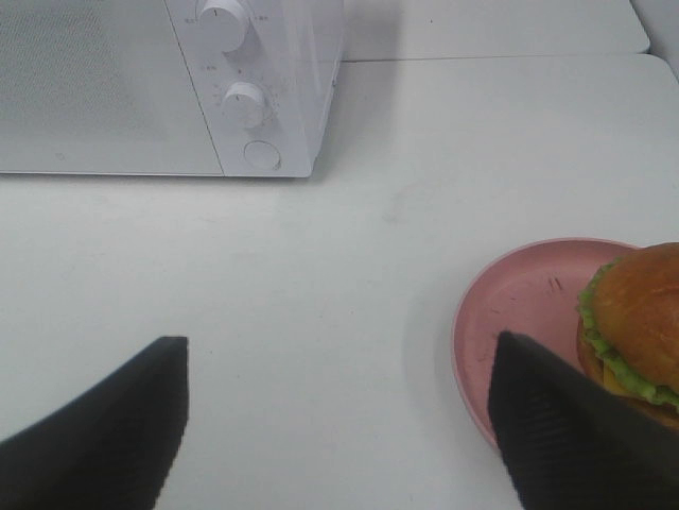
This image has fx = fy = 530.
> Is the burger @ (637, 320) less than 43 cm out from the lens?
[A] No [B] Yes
[B]
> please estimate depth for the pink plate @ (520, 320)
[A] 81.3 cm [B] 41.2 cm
[B]
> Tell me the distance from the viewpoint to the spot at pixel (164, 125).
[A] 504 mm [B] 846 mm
[A]
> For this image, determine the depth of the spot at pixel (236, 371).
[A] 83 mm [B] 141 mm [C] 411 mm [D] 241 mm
[C]
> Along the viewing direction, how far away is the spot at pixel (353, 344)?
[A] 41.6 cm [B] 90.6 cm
[A]
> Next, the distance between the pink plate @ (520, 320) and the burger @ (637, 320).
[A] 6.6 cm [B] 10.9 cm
[B]
